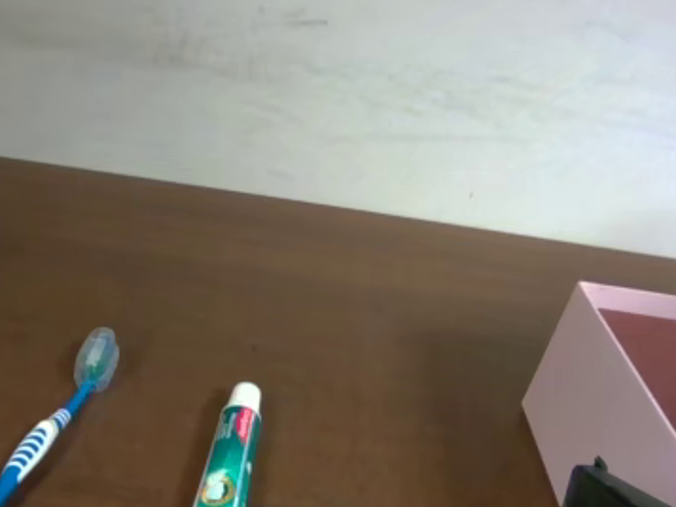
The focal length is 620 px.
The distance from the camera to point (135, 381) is 35.1 centimetres.
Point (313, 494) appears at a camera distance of 30.4 centimetres.
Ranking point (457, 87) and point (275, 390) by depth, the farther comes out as point (457, 87).
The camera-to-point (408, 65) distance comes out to 57.1 centimetres.
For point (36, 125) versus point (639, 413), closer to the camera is point (639, 413).
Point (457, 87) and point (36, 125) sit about 40.9 centimetres from each other.
